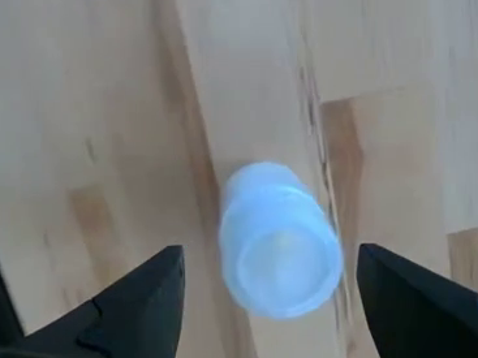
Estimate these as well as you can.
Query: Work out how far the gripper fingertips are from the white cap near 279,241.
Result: 8mm
